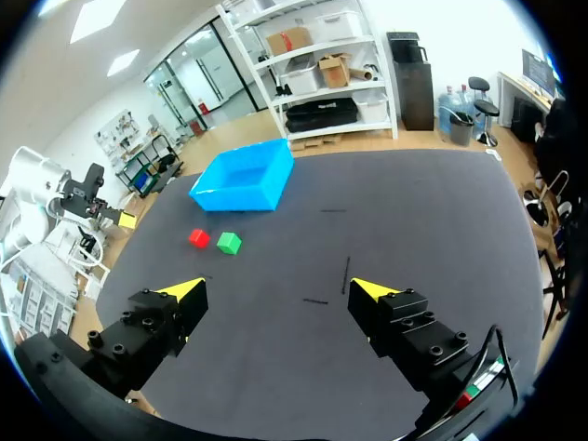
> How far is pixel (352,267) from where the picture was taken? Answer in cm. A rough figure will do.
27 cm
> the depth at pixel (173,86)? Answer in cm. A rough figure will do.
300 cm
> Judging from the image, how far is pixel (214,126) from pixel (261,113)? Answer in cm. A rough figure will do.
133 cm
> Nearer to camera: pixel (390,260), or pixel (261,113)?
pixel (390,260)
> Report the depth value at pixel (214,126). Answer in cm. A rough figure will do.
376 cm
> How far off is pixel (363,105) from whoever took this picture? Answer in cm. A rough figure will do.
142 cm
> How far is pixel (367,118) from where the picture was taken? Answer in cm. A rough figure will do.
152 cm
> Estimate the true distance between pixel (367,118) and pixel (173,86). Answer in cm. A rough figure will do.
419 cm
